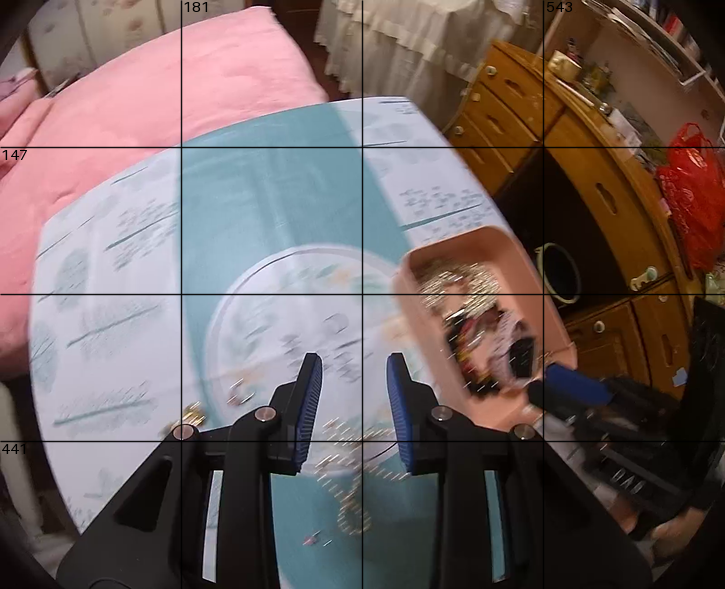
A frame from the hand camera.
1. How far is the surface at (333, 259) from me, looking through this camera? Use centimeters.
25.9 cm
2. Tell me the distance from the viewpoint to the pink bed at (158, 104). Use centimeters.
51.6 cm
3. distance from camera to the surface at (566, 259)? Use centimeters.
86.4 cm
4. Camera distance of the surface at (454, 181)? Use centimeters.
32.0 cm
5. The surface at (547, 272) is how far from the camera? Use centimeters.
85.7 cm
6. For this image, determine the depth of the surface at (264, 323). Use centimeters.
22.9 cm
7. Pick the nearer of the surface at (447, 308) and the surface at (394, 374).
the surface at (394, 374)
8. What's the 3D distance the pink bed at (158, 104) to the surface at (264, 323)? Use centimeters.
78.3 cm
